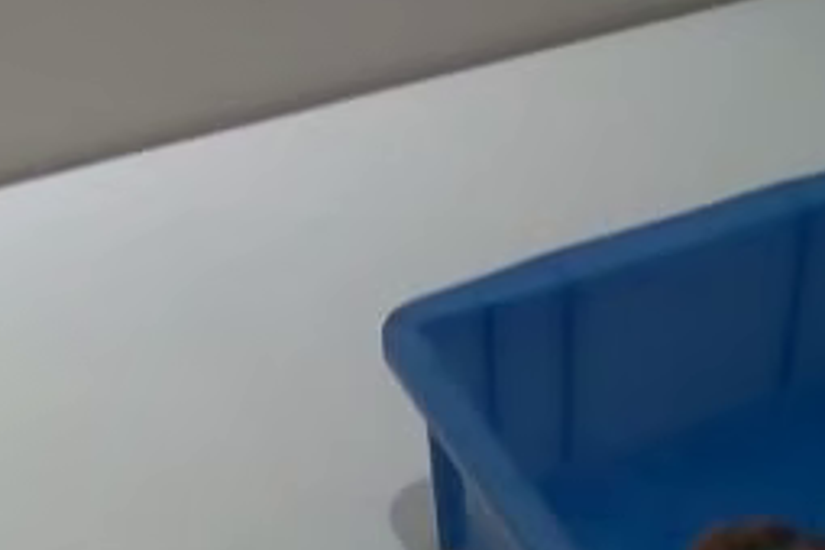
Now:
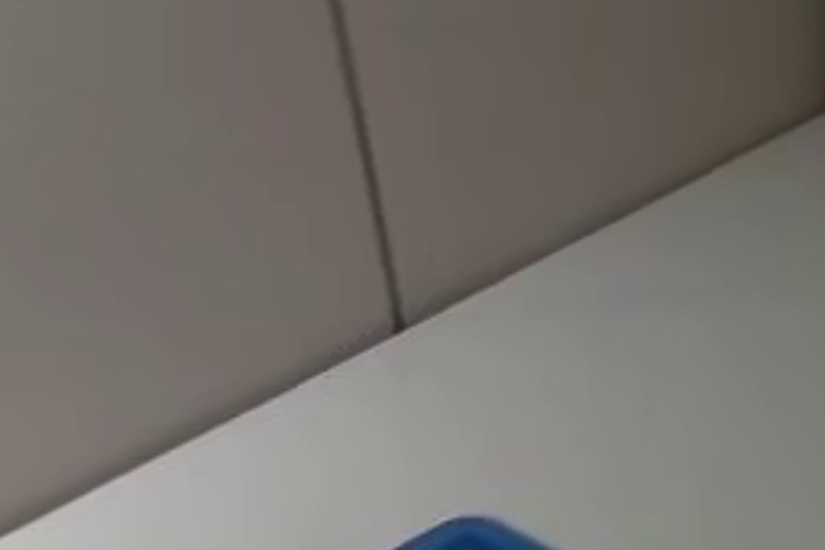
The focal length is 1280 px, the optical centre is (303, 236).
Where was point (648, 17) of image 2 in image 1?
out of view
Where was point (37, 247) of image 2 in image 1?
out of view
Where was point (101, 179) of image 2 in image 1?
out of view
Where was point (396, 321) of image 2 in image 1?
out of view
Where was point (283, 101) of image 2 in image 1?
out of view
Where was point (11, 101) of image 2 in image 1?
out of view
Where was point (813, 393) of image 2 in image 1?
out of view
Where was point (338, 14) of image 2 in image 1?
out of view
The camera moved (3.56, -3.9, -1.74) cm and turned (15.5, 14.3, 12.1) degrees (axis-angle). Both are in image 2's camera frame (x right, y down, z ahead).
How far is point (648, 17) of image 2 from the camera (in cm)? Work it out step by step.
Match in image 1: out of view, so can't triangulate
Estimated depth ≈ 80.2 cm
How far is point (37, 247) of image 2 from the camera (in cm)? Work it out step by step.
Match in image 1: out of view, so can't triangulate
Estimated depth ≈ 58.6 cm
